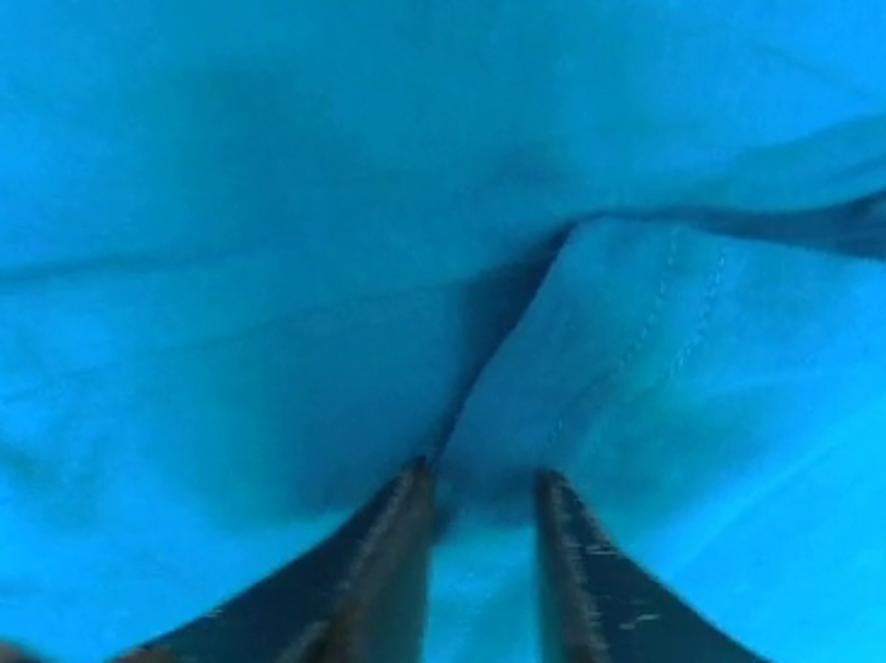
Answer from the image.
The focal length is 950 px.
In gripper-forward terms, how far away is the cloth at pixel (783, 165) from the tips? Round it. Answer in a sentence.
Only counting the approach direction, the cloth at pixel (783, 165) is forward of the fingertip plane by 3 cm.
How far apart sideways are the gripper tips and the cloth at pixel (783, 165), and in what direction? Round it. Answer in a sentence.
I need to move sideways to line up with the cloth at pixel (783, 165), and the move is 4 cm right.
